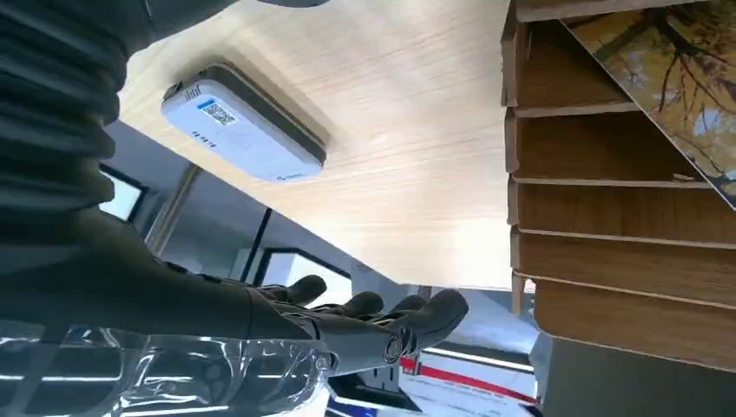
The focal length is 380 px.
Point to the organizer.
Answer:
(607,217)

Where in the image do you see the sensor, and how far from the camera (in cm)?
[244,130], 28.7 cm

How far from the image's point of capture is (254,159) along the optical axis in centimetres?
32.8

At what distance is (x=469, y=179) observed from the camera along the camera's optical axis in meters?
0.34

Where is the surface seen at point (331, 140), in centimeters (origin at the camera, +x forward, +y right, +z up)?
(32.7, -3.2, 6.2)

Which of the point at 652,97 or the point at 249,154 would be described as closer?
the point at 652,97

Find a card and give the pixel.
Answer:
(668, 79)

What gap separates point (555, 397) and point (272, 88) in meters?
0.29

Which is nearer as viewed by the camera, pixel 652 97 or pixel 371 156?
pixel 652 97

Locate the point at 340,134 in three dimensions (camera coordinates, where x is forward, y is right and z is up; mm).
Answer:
(315, -24, 65)

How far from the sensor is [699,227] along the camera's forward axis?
5.37 inches

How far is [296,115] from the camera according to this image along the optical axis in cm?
30.6

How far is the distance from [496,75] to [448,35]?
39 millimetres

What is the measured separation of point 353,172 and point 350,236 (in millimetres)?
196

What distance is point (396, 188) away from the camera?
38.3cm

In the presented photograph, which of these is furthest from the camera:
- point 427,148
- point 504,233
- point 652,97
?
point 504,233

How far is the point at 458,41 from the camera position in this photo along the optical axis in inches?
8.08

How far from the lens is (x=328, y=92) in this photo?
0.893 feet

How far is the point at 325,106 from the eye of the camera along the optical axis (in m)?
0.29
